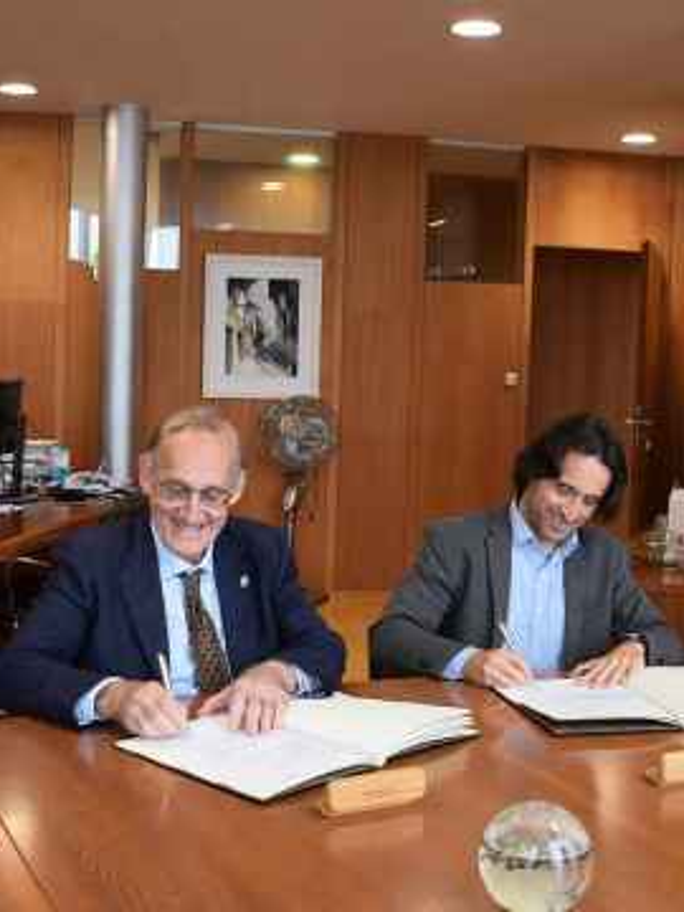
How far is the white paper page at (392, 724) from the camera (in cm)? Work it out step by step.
Endpoints: (284, 713), (474, 736)
True span ~ 31.6 cm
Span in the image = sqrt((474 - 284)**2 + (736 - 713)**2) = 191 px
Focal length ~ 1380 px
Distance = focal length * true span / span in the image = 1380 * 31.6 / 191 = 228.3 cm
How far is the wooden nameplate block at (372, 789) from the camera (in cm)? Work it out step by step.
Endpoints: (317, 804), (427, 783)
True span ~ 15.8 cm
Span in the image = sqrt((427 - 317)**2 + (804 - 783)**2) = 112 px
Distance = focal length * true span / span in the image = 1380 * 15.8 / 112 = 194.7 cm
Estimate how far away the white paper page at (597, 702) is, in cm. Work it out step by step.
Endpoints: (498, 689), (676, 724)
True span ~ 33.0 cm
Span in the image = sqrt((676 - 498)**2 + (724 - 689)**2) = 181 px
Distance = focal length * true span / span in the image = 1380 * 33.0 / 181 = 251.6 cm
